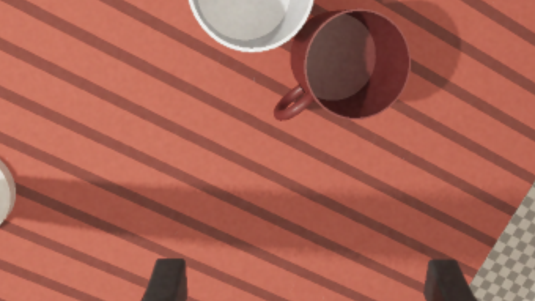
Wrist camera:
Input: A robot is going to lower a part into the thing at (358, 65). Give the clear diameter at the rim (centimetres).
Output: ~8.8 centimeters
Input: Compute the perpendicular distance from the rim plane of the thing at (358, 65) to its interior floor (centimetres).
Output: ~10.6 centimeters
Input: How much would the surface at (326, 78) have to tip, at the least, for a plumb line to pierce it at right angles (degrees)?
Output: ~0 degrees
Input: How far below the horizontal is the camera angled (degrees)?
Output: ~77 degrees
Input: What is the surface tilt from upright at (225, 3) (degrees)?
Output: ~90 degrees
